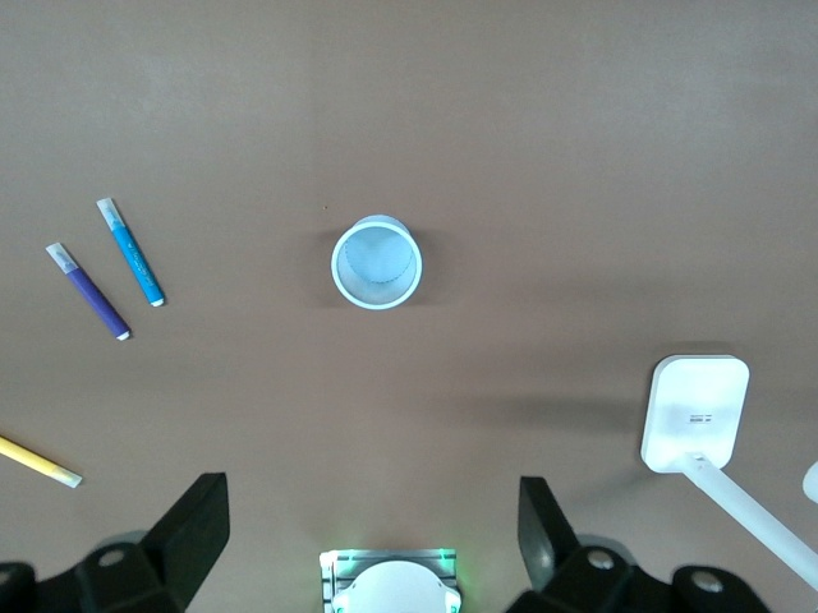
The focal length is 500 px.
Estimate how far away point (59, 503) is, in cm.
67.0
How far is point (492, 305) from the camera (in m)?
0.606
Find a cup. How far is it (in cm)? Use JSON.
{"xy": [376, 256], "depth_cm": 55.7}
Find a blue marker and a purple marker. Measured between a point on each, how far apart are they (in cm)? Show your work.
Blue marker: at (129, 248), depth ~ 56.8 cm
Purple marker: at (69, 267), depth ~ 57.4 cm
Difference across the image ~ 7.8 cm
Depth difference = 57.4 - 56.8 = 0.6 cm
Total distance = sqrt(difference across the image**2 + depth difference**2) = sqrt(7.8**2 + 0.6**2) = 7.8 cm
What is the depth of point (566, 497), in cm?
68.8
